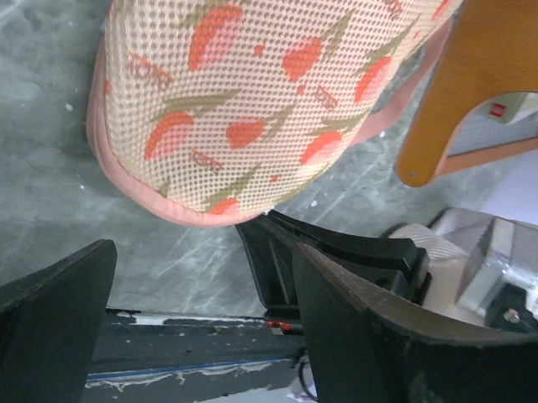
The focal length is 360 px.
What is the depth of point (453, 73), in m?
0.327
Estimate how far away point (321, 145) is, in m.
0.219
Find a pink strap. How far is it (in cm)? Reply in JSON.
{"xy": [386, 117], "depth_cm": 32.9}
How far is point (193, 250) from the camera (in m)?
0.274
